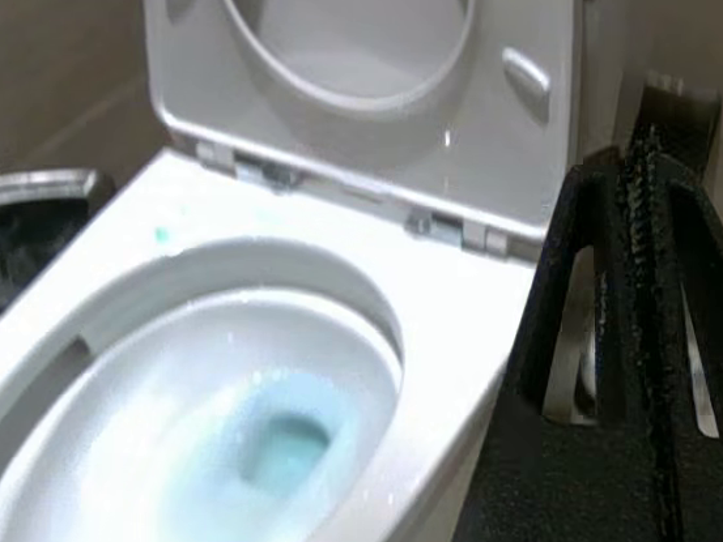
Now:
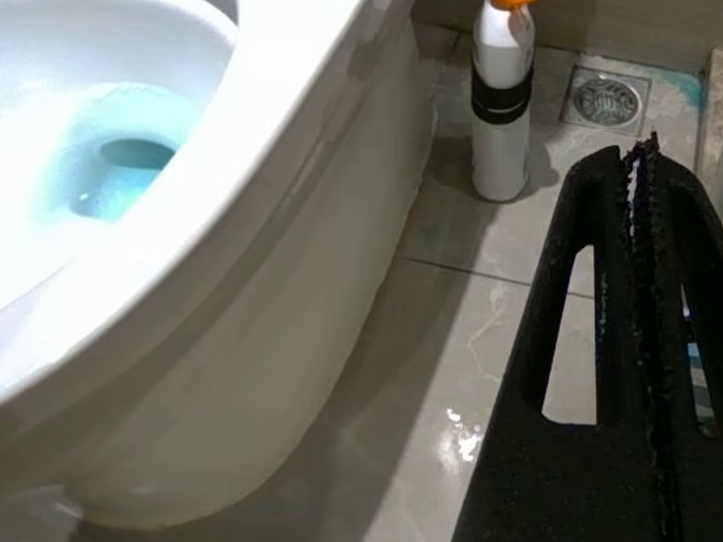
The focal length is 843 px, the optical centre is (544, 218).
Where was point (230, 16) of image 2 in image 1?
[393, 346]
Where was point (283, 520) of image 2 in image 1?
out of view
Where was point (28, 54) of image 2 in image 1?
[233, 343]
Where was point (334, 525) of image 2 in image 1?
out of view
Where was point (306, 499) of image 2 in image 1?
out of view
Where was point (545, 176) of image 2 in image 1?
hidden
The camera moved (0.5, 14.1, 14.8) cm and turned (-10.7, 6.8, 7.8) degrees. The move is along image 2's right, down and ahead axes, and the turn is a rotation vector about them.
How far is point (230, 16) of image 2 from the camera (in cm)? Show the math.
In image 1: (393, 346)
Lens distortion: small
Corrected for the turn = (393, 346) rotated by (10.7, -6.8, -7.8) degrees = (298, 216)
Shift in y = 216 - 16 = 200 px
Pixels from centre = 216 - 218 = -2 px
Depth = (focal length × move down - pixels from centre × move ahead) / shift = (843 × 14.1 - (-2) × 14.8) / 200 = (11886.3 - (-29.6)) / 200 = 11915.9 / 200 = 59.6 cm
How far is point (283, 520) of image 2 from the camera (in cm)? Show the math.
In image 1: out of view, so can't triangulate
Depth by eye ≈ 72.7 cm
